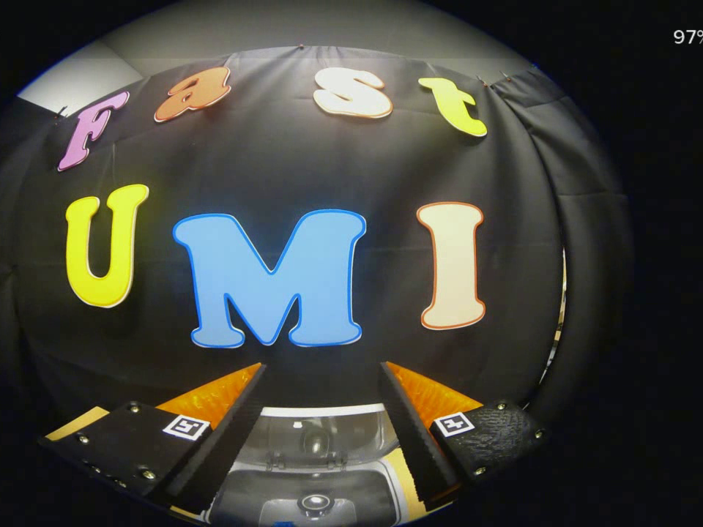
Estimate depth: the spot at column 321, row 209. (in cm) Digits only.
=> 40.9
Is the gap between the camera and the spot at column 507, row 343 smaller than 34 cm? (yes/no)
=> No.
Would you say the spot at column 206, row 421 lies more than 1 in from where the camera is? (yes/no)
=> Yes.
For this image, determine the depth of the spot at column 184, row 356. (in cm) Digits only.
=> 34.4
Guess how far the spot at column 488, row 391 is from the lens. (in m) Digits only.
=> 0.480
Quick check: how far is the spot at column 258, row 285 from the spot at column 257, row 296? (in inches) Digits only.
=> 0.9
